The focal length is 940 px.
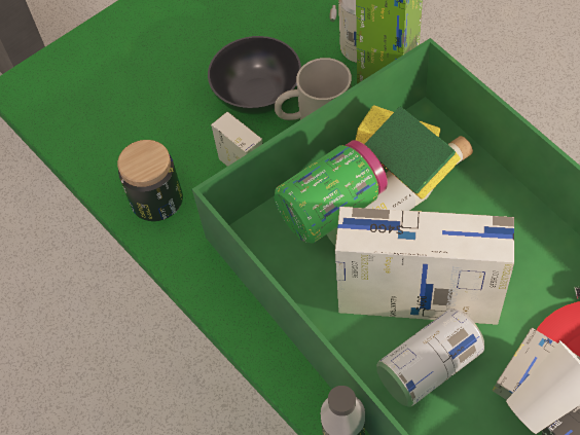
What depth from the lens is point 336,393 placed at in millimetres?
1007

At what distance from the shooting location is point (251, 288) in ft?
4.040

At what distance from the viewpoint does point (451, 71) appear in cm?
129.6

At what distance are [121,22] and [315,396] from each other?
0.723 m

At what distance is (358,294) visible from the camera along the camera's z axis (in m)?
1.168

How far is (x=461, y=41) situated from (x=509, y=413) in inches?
62.49

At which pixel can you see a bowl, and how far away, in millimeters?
(253, 73), 1445 millimeters

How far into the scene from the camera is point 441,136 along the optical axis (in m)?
1.359

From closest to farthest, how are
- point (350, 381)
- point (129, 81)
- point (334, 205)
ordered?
1. point (350, 381)
2. point (334, 205)
3. point (129, 81)

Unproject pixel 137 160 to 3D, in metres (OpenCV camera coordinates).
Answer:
(-0.204, -0.075, 1.251)

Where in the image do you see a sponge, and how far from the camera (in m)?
(412, 152), 1.196 m

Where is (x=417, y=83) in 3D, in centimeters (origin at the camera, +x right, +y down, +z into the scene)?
(18.4, -19.3, 135.8)

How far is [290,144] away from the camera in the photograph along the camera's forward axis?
1.258 m

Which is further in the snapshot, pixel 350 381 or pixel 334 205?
pixel 334 205

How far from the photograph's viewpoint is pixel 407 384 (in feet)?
3.589

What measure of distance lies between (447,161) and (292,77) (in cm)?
33.8

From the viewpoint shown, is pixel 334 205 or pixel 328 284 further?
pixel 328 284

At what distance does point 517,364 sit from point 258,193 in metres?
0.419

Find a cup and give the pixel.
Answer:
[553, 389]

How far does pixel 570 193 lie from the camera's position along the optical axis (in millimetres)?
1218
